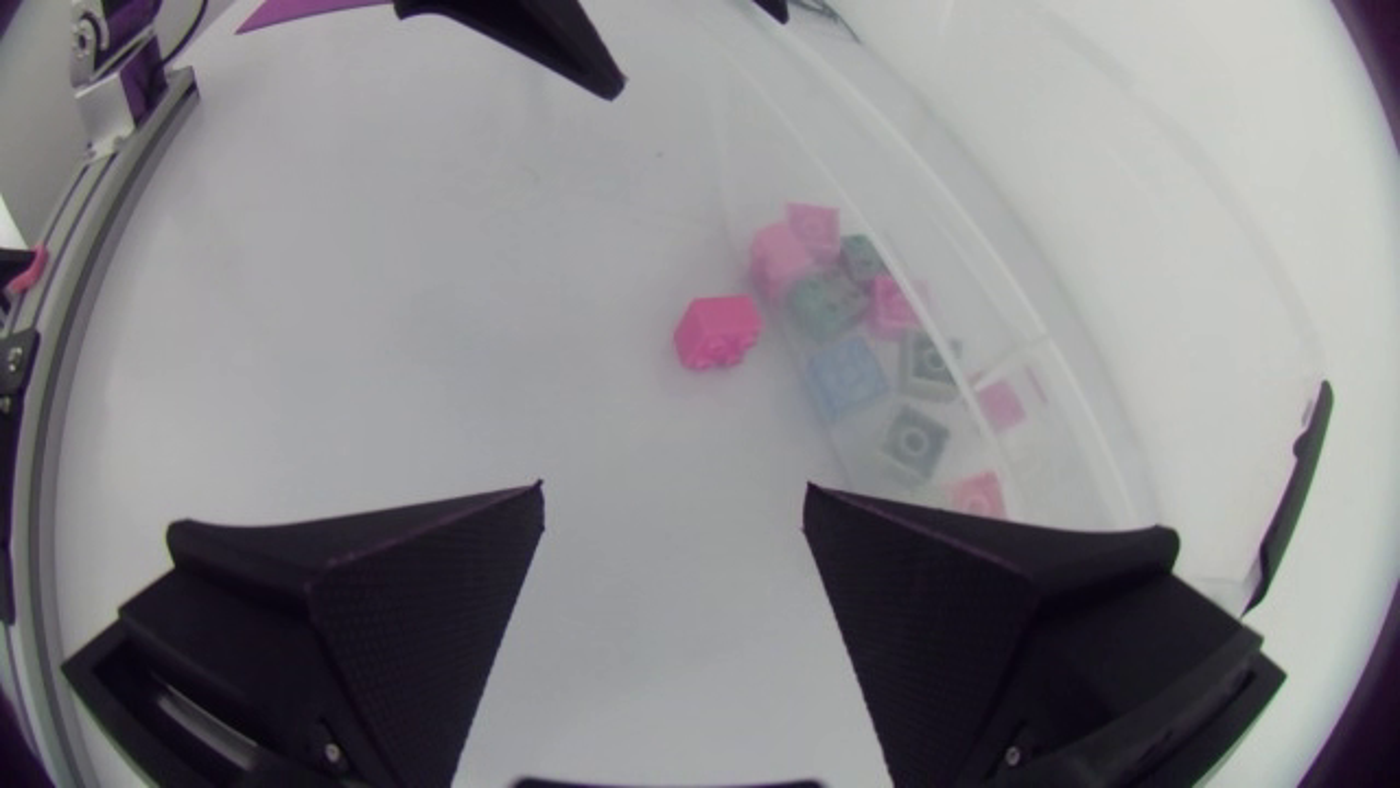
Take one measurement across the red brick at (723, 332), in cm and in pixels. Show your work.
True size ≈ 4.1 cm
Edges: (672, 338), (759, 329)
Size in pixels = √((759 − 672)² + (338 − 329)²) = 87 px
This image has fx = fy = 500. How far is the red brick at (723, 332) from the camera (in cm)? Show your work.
Depth = focal length × true size ÷ size in pixels = 500 × 4.1 ÷ 87 = 23.6 cm
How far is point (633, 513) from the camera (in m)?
0.200
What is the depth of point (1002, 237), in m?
0.455
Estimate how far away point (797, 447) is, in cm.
23.9
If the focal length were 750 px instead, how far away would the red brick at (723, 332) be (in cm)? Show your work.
Depth = focal length × true size ÷ size in pixels = 750 × 4.1 ÷ 87 = 35.3 cm
